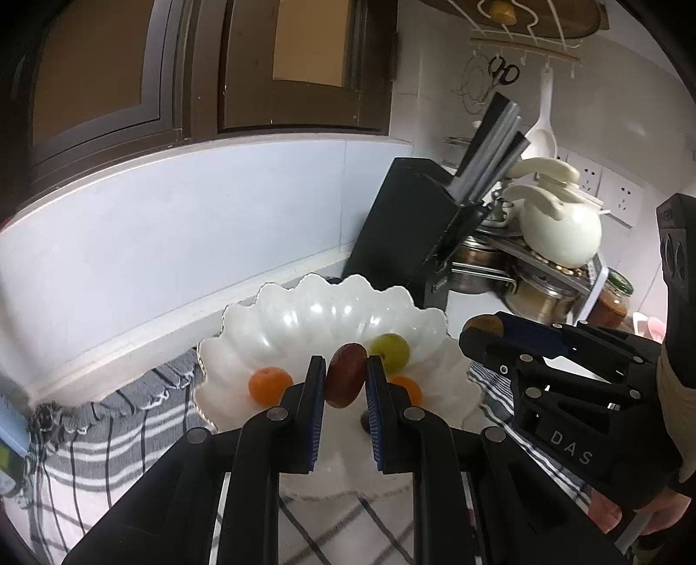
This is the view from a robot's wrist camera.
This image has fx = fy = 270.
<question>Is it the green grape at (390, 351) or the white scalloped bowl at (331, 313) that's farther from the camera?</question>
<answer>white scalloped bowl</answer>
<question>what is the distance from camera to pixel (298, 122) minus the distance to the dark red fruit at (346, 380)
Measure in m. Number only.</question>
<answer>0.241</answer>
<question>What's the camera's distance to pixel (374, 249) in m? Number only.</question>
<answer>0.377</answer>
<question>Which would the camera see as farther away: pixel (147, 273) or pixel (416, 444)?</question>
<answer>pixel (147, 273)</answer>
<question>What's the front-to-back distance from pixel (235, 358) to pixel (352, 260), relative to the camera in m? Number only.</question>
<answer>0.147</answer>
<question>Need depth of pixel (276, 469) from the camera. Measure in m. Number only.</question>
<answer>0.061</answer>
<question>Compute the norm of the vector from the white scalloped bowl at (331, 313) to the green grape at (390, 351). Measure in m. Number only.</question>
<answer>0.106</answer>
